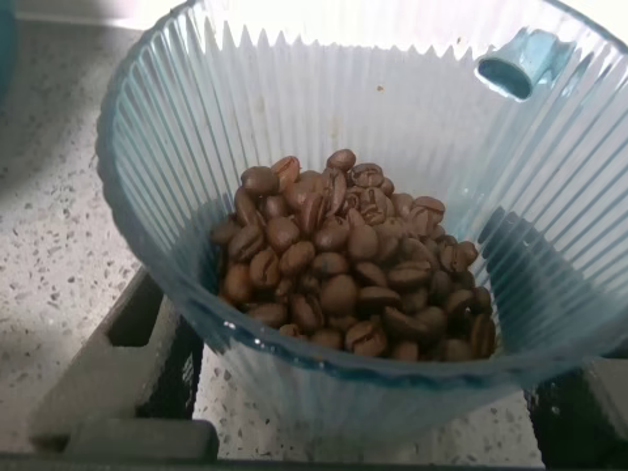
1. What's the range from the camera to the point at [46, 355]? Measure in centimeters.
14.8 cm.
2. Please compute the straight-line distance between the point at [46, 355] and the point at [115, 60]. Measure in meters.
0.174 m.
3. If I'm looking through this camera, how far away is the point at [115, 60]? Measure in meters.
0.245 m.
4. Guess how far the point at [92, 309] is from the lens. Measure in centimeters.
15.8 cm.
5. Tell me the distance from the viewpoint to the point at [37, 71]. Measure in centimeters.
24.0 cm.
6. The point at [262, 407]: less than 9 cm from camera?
No.
